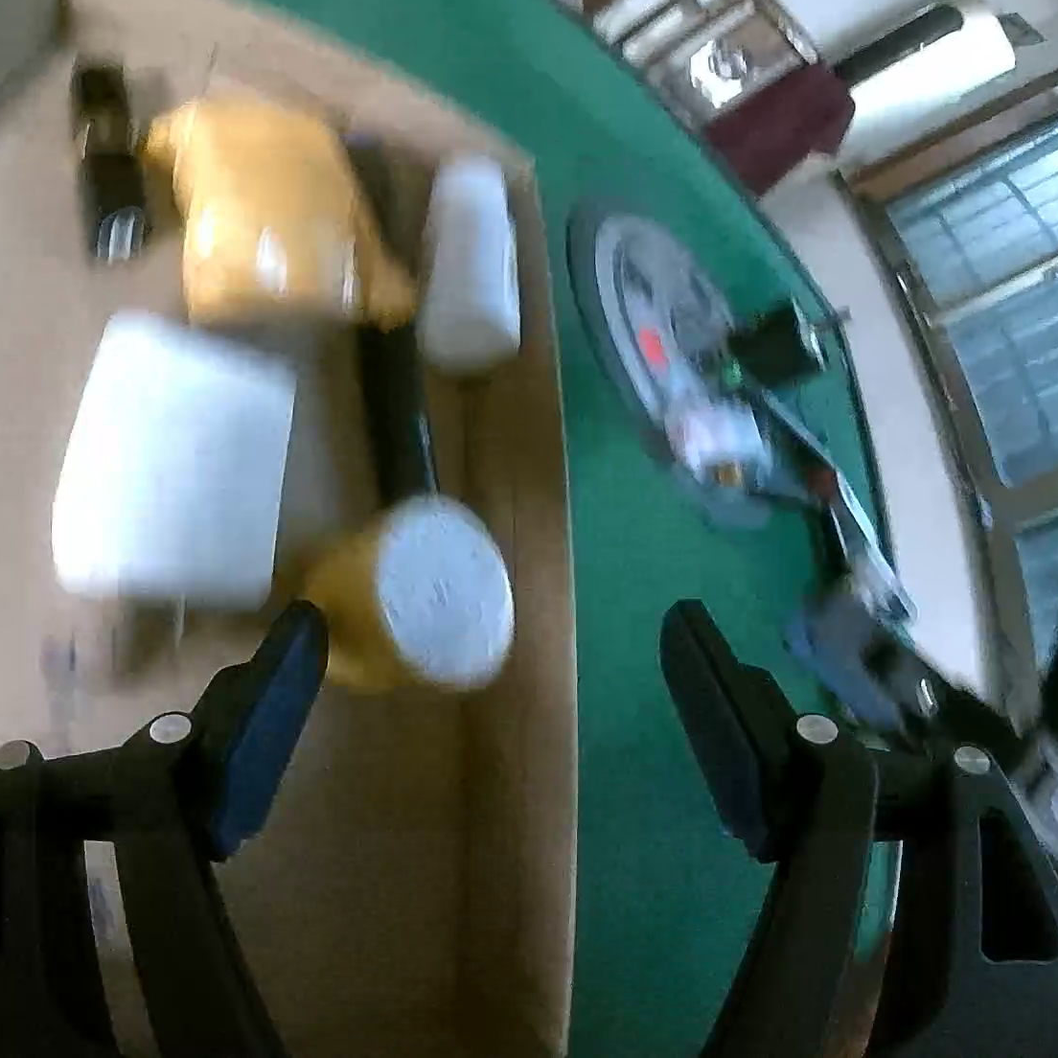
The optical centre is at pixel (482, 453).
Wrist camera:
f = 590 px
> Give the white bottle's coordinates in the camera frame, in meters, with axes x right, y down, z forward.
(-0.005, -0.040, 0.167)
